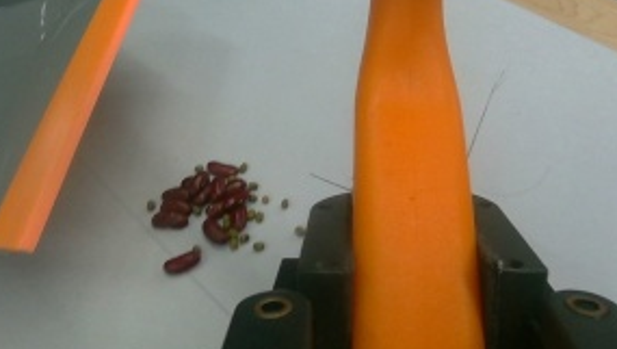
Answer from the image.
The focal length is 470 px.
Point (126,3) and point (373,85) differ in depth, and the closer of them is point (373,85).
The scene depth at point (191,304) is 0.22 metres.
From the viewpoint of this photo, point (364,250) is 0.09 metres away.
When point (221,11) and point (576,113) are compared by distance to the camera, the closer is point (576,113).
From the viewpoint of this photo, point (377,204) is 0.09 metres away.
The 3D distance between point (377,204) and point (576,113) comes to 0.24 metres.
